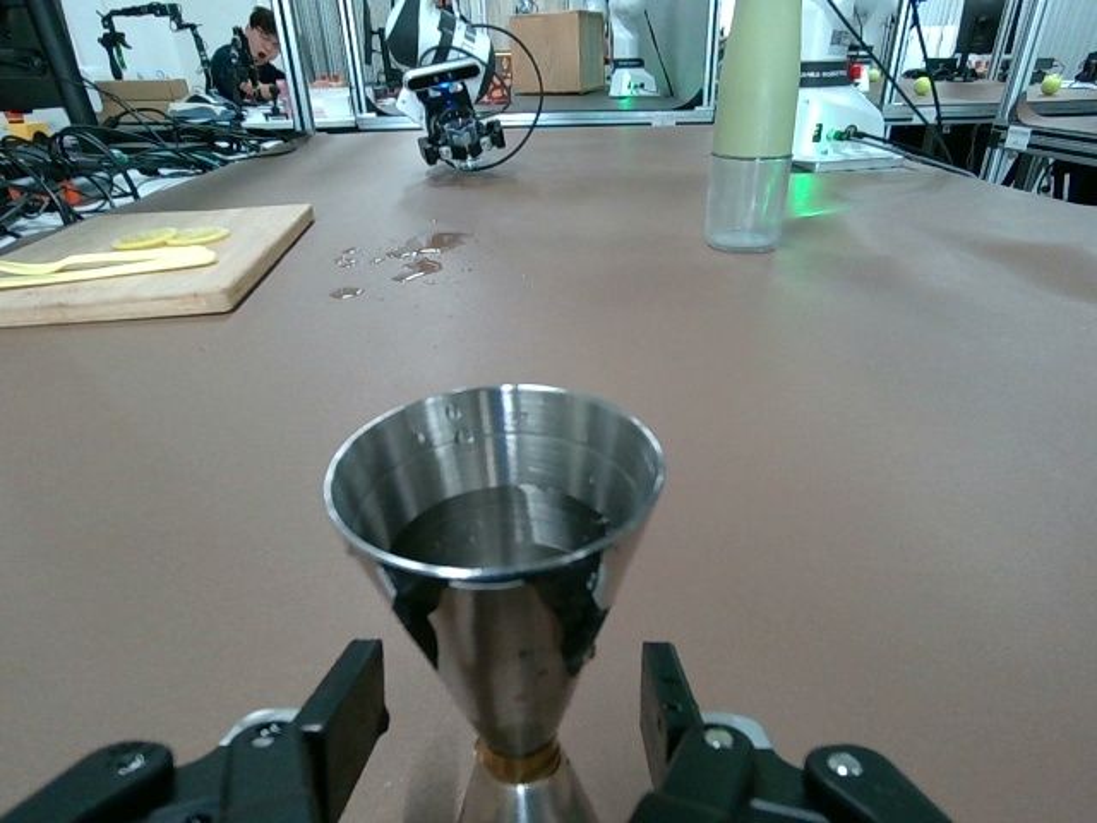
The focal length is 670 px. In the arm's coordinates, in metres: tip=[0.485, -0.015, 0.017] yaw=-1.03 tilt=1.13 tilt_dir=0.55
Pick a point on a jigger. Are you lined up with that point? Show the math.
Jigger: pixel (492, 504)
Spot straight below the gripper: (522, 752)
Offset right in the picture ≈ 0.002 m
Offset up in the picture ≈ -0.016 m (measured in the arm's xy plane; from this camera angle, the point appears above the landing spot)
Picture right, in the arm's axes = (cos(yaw), sin(yaw)) = (cos(-1.03), sin(-1.03)) = (0.515, -0.857)
Picture up, in the arm's axes = (-sin(yaw), cos(yaw)) = (0.857, 0.515)
Move = offset right × picture right + offset up × picture up = 0.002 × (0.515, -0.857) + (-0.016) × (0.857, 0.515) = (-0.013, -0.010) m
Goal = tip + move = (0.485, -0.015) + (-0.013, -0.010) = (0.472, -0.025) m
Distance to move = √((-0.013)² + (-0.010)²) = 0.016 m
Lined up (within 0.02 m)? 0.016 < 0.02, so yes
